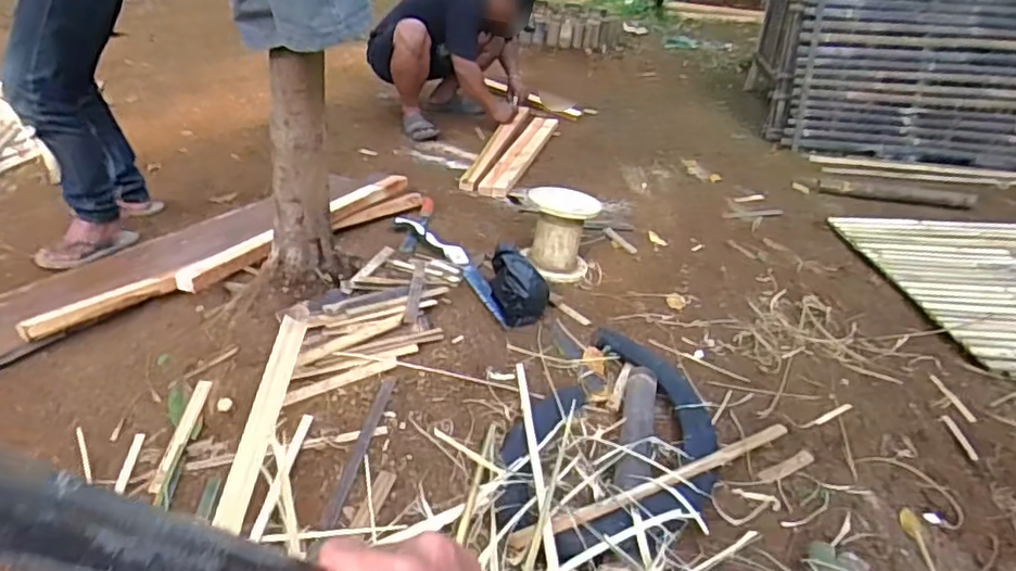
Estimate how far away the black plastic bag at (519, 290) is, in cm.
153.0
